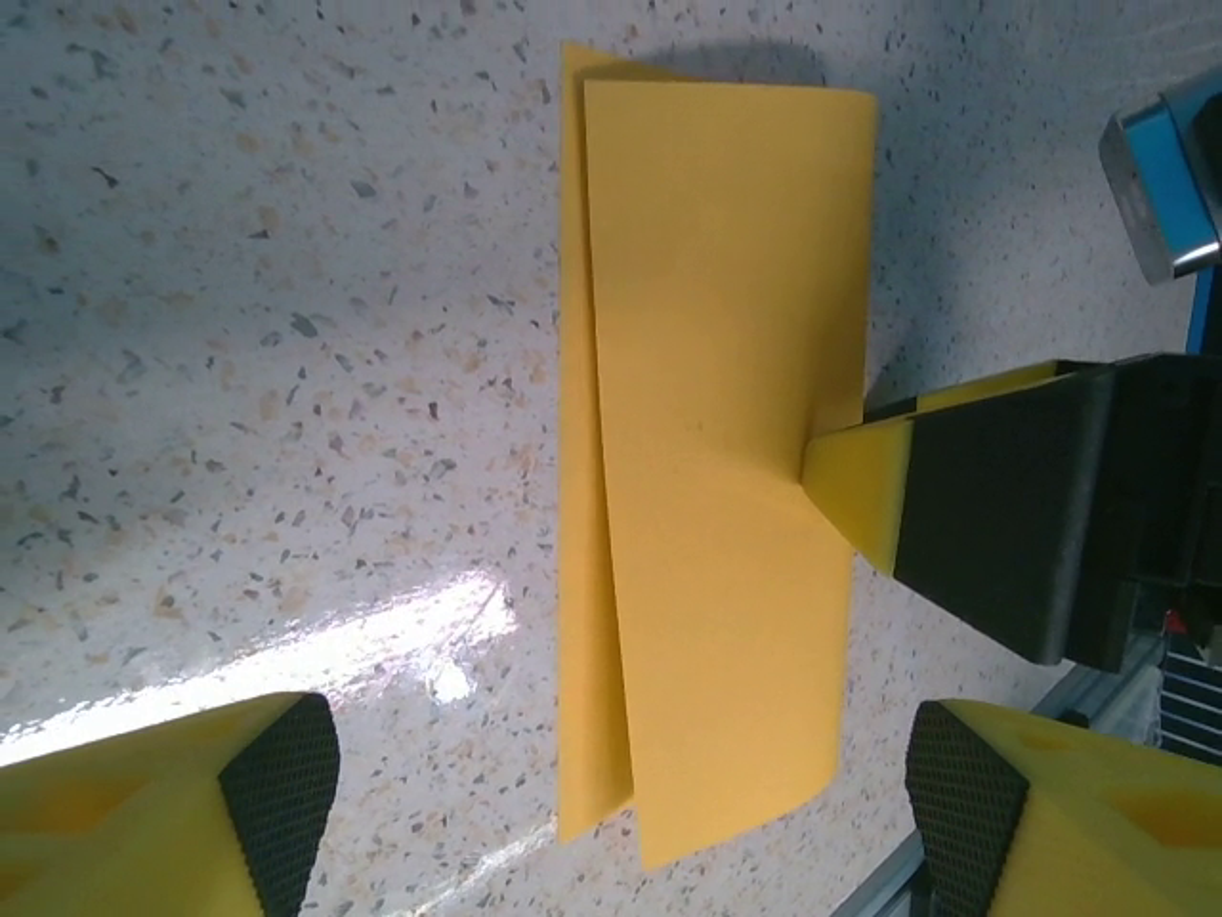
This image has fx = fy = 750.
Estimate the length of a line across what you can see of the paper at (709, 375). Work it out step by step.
True span ≈ 21.6 cm
Endpoints: (693, 848), (720, 85)
Span in pixels = √((720 - 693)² + (848 - 85)²) = 763 px
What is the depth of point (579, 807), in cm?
19.4
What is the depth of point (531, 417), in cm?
16.3
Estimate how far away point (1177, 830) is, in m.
0.066
